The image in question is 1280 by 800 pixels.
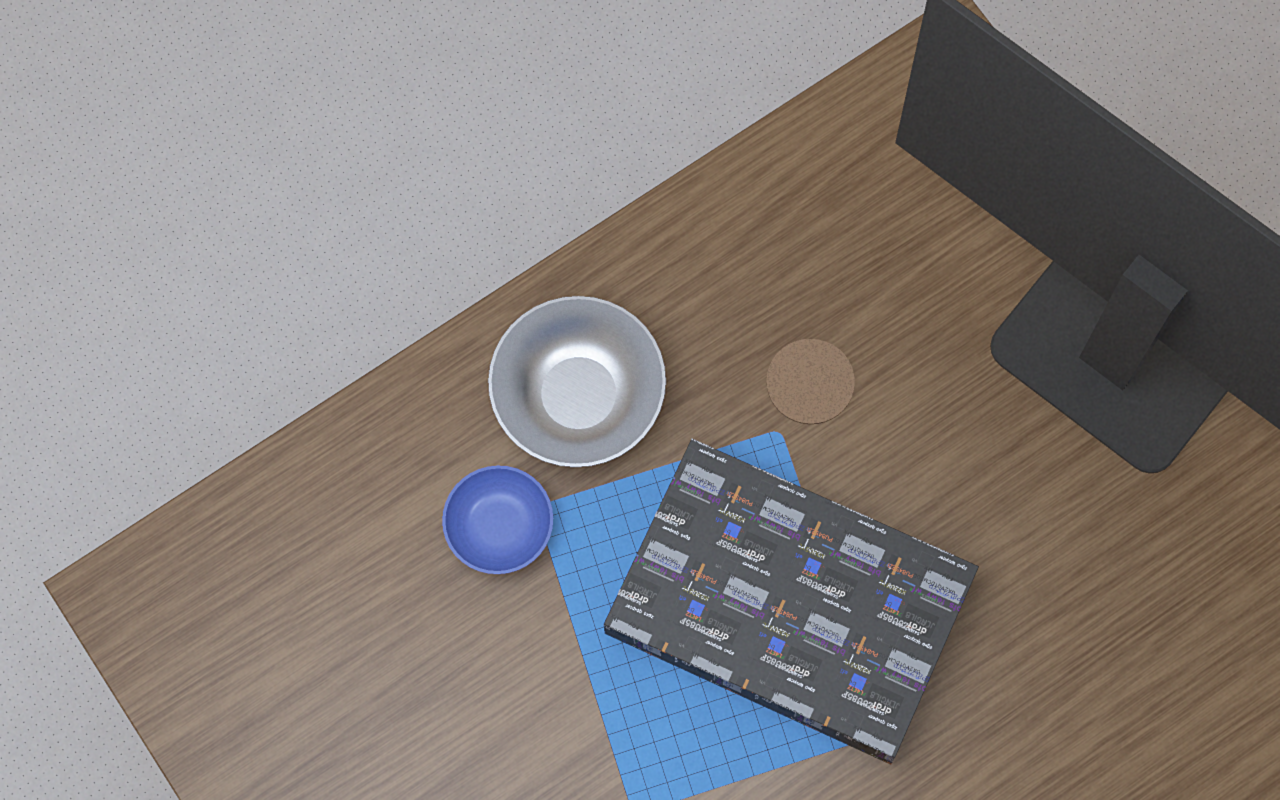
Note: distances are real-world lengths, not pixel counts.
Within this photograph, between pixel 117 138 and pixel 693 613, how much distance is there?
4.902 feet

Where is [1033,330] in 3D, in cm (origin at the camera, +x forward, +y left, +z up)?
(263.3, -39.9, 7.0)

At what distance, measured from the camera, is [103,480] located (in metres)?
3.52

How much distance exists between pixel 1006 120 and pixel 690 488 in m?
0.49

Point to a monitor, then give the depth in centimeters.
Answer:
[1099, 246], 242.3 centimeters

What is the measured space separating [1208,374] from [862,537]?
1.205 ft

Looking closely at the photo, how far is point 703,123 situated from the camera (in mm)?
3641

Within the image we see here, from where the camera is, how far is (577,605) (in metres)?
2.57

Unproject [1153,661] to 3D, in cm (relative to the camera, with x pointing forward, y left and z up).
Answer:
(255.2, -50.4, -25.7)

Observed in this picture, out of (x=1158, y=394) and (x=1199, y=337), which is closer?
(x=1199, y=337)

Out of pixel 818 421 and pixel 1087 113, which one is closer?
pixel 1087 113

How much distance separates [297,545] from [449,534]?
15.6cm

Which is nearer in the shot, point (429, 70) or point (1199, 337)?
point (1199, 337)

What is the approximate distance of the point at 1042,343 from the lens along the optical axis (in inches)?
103.50

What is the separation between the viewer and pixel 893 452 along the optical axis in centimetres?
261.1

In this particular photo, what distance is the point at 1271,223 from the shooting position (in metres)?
3.59

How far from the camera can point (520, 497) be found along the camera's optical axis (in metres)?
2.60

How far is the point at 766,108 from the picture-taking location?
11.960ft

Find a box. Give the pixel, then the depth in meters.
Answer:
(790, 600), 2.517 meters
